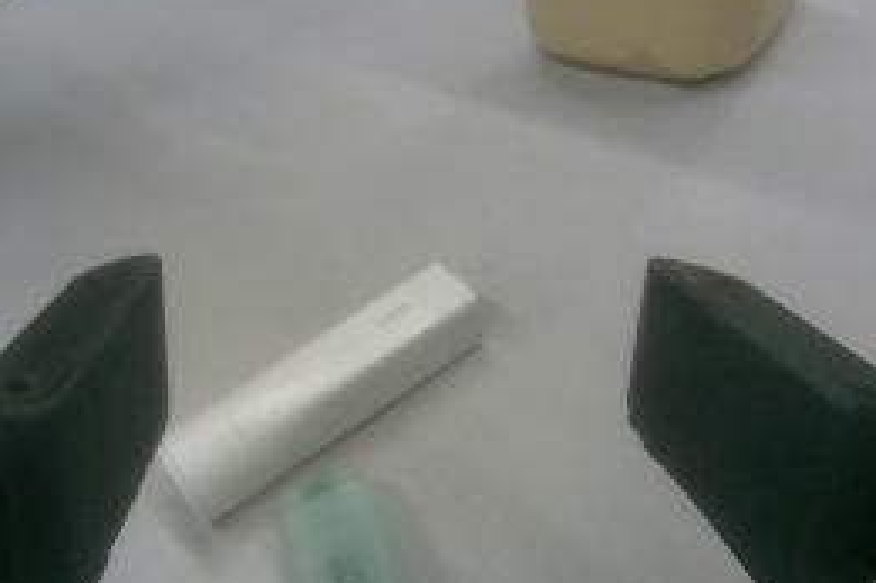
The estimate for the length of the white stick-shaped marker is 3.4 inches.
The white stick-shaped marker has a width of 1.0 inches.
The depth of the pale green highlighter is 5.9 inches.
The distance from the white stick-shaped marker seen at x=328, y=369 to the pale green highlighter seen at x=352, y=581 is 2.0 inches.
